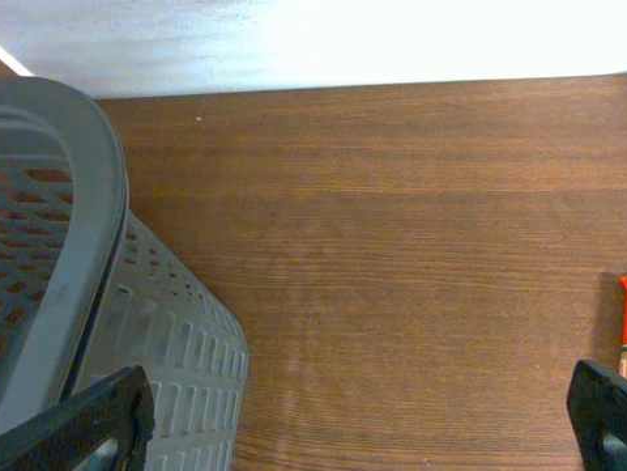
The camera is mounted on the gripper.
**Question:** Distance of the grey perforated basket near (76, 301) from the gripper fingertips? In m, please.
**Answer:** 0.108 meters from the fingertips.

